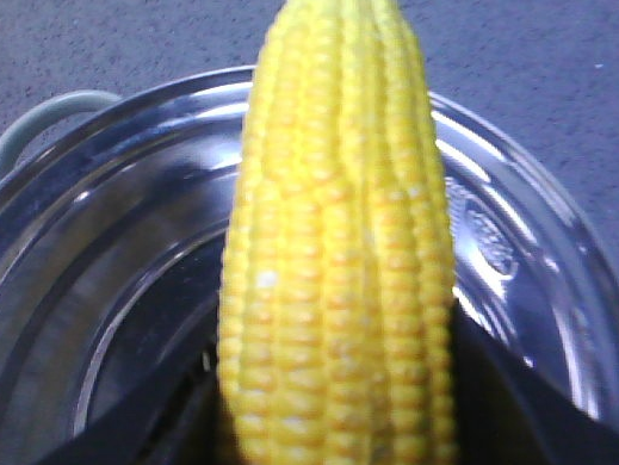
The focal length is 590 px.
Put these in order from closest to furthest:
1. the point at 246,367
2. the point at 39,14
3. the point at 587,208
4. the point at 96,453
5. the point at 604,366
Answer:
the point at 96,453 → the point at 246,367 → the point at 604,366 → the point at 587,208 → the point at 39,14

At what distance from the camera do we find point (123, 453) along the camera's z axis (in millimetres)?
69

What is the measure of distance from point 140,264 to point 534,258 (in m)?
0.163

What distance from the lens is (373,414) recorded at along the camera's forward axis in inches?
3.35

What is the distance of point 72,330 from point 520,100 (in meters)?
0.305

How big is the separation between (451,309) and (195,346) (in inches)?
1.68

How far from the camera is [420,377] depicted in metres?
0.090

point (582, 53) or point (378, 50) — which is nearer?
point (378, 50)

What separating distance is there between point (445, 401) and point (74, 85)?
1.392 ft

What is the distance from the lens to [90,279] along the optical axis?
0.247 metres

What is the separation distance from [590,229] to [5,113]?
40.4cm

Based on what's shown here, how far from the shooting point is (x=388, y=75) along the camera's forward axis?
0.106 meters

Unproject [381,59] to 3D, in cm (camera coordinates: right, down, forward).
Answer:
(1.3, -3.2, 10.6)

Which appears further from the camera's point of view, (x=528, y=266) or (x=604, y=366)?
(x=528, y=266)

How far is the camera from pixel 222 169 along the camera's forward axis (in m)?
0.260

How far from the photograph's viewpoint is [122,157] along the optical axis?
24.0 cm

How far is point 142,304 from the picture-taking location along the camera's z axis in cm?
26.3

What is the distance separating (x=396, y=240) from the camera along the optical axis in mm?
94

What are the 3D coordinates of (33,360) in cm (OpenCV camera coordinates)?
(-10.4, 4.8, 22.9)

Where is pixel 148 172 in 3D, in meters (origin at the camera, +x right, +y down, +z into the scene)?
(-0.067, -0.025, 0.248)

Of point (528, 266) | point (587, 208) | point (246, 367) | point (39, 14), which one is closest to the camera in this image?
point (246, 367)

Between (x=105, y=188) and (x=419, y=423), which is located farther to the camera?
(x=105, y=188)

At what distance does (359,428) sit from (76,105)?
22.8cm
